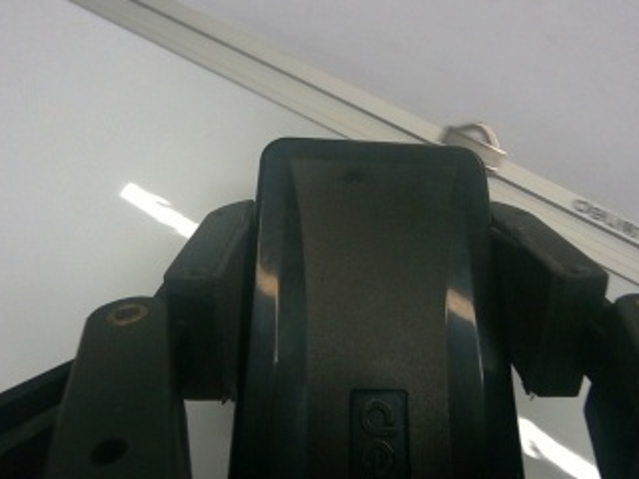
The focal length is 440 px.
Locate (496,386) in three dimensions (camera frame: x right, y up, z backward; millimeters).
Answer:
(30, -25, -72)

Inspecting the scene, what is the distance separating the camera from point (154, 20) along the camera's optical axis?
0.145m

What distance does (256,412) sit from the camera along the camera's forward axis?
7.1cm

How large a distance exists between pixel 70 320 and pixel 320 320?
0.232 feet

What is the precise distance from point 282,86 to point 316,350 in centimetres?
9.0

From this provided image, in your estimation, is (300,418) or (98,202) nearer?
(300,418)

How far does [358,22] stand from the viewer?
15.9 cm

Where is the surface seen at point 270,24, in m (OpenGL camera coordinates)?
(-0.018, 0.077, -0.156)

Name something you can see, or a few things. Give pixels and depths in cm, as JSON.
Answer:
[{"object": "black board eraser", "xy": [372, 200], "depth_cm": 8.4}, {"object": "whiteboard", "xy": [42, 150], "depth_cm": 12.8}]

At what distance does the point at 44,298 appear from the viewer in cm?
11.1

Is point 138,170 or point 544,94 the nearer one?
point 138,170

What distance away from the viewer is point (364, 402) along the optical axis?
0.069 m

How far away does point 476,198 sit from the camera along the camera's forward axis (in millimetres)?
86

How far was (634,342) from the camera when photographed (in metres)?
0.059

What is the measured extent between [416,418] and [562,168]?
109 millimetres

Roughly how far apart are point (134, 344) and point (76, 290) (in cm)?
6.2

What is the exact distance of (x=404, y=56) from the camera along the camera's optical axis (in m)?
0.154

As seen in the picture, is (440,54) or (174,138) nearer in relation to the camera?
(174,138)
